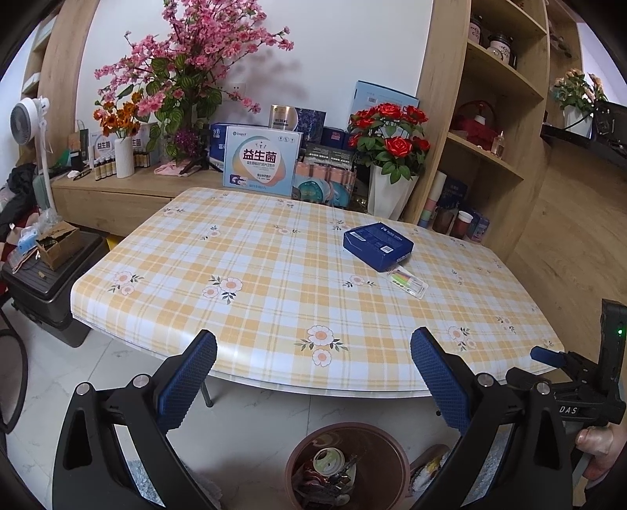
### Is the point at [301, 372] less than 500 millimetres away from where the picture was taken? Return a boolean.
true

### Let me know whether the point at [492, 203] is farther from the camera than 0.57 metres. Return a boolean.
true

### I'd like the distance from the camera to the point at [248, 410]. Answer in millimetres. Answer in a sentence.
In camera coordinates, the point at [248, 410] has a depth of 637 millimetres.

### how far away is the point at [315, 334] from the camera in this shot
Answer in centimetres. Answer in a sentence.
The point at [315, 334] sits 34.6 centimetres from the camera.

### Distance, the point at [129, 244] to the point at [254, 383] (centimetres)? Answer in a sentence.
The Euclidean distance from the point at [129, 244] to the point at [254, 383] measures 40.6 centimetres.

